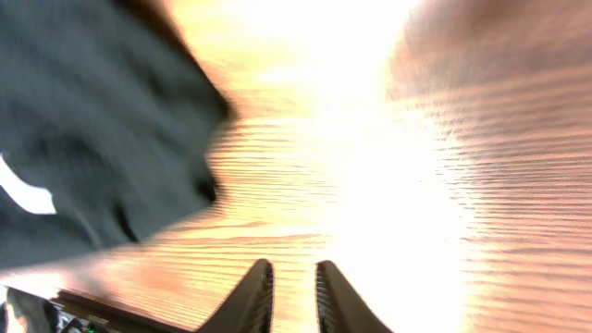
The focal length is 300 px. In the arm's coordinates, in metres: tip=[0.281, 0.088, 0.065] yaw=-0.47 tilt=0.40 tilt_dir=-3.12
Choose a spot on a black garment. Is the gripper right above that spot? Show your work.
Black garment: at (114, 107)
Going straight down, the gripper lands at: (345, 155)
Error right in the picture: about -0.138 m
Error up in the picture: about 0.009 m
Picture right, in the arm's axes = (cos(yaw), sin(yaw)) = (cos(-0.47), sin(-0.47)) = (0.892, -0.453)
Picture up, in the arm's axes = (-sin(yaw), cos(yaw)) = (0.453, 0.892)
Move = error right * picture right + error up * picture up = -0.138 * (0.892, -0.453) + 0.009 * (0.453, 0.892) = (-0.119, 0.071) m
Target = tip + move = (0.281, 0.088) + (-0.119, 0.071) = (0.162, 0.159) m
Distance to move = sqrt((-0.119)^2 + 0.071^2) = 0.139 m
Lined up (within 0.02 m)? 0.139 >= 0.02, so no
